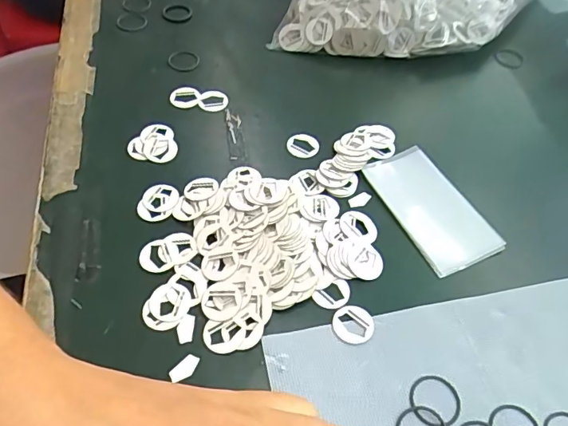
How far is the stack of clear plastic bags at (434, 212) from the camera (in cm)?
26.5
